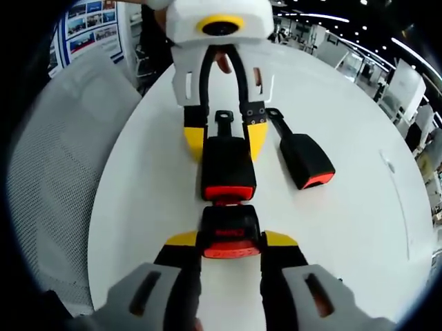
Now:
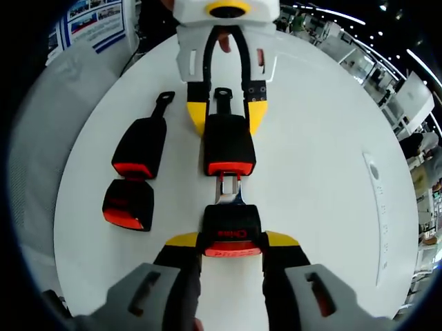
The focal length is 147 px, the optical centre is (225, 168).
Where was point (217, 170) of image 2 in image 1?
moved
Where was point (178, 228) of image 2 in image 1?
hidden
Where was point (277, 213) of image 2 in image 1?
[343, 211]
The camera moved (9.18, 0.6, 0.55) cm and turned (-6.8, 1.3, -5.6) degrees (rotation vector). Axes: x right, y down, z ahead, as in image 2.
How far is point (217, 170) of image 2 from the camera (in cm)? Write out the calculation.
Match in image 1: it moved, so can't triangulate
Estimated depth ≈ 14.3 cm
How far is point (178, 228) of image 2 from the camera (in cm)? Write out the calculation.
Match in image 1: hidden, so can't triangulate
Estimated depth ≈ 13.0 cm
